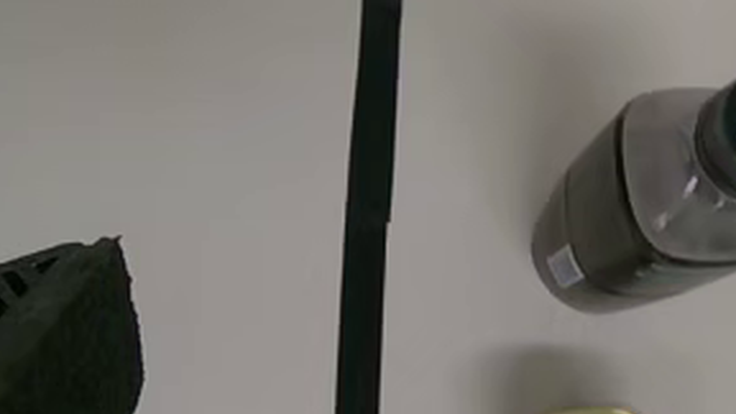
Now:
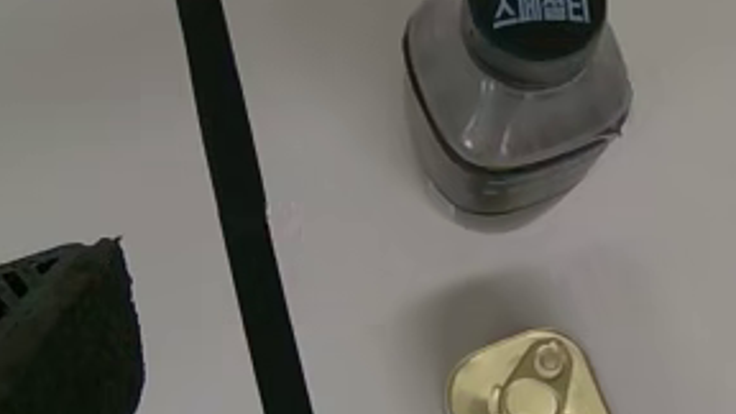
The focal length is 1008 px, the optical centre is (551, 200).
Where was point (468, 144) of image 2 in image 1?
[660, 226]
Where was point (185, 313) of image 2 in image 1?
[290, 295]
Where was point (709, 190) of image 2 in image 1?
out of view
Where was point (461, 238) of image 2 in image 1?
[551, 308]
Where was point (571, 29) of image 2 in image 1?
out of view
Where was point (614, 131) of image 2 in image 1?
out of view
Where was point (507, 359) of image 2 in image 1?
out of view
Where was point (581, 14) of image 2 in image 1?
out of view
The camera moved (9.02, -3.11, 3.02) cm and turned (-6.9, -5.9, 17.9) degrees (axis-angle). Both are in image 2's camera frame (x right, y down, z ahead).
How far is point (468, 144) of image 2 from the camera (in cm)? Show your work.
In image 1: (660, 226)
Lens distortion: small
With the camera's turn undone = (660, 226) rotated by (6.9, 5.9, -17.9) degrees = (750, 54)
Disparity in x = 750 − 468 = 282 px
Pixels from centre = 750 − 551 = 199 px
Depth = (focal length × move right − pixels from centre × move ahead) ÷ disparity = (1008 × 9.02 − 199 × 3.02) ÷ 282 = (9092.16 − 600.98) ÷ 282 = 8491.18 ÷ 282 = 30.1 cm
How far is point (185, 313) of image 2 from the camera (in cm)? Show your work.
In image 1: (290, 295)
Lens distortion: small
With the camera's turn undone = (290, 295) rotated by (6.9, 5.9, -17.9) degrees = (420, 232)
Disparity in x = 420 − 185 = 235 px
Pixels from centre = 420 − 551 = -131 px
Depth = (focal length × move right − pixels from centre × move ahead) ÷ disparity = (1008 × 9.02 − (-131) × 3.02) ÷ 235 = (9092.16 − (-395.62)) ÷ 235 = 9487.78 ÷ 235 = 40.4 cm
